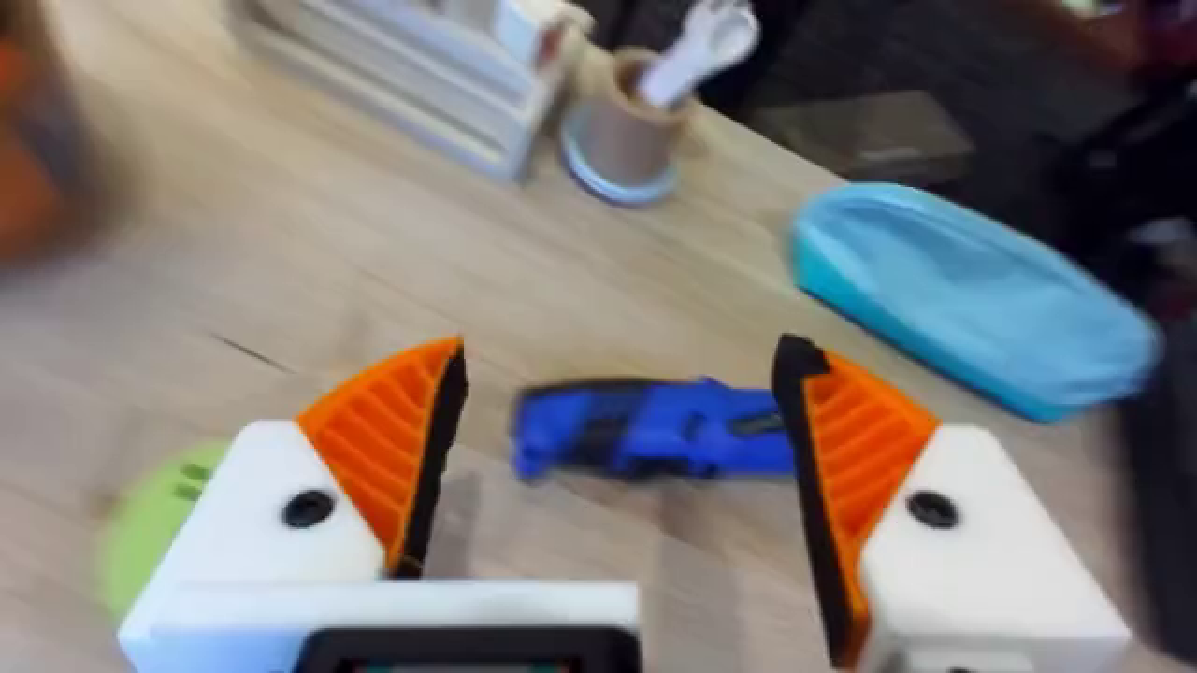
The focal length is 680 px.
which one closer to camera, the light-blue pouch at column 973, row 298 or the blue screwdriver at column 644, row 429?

the blue screwdriver

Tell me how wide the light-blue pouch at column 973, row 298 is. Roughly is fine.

approx. 0.10 m

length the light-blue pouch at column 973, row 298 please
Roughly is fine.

approx. 0.24 m

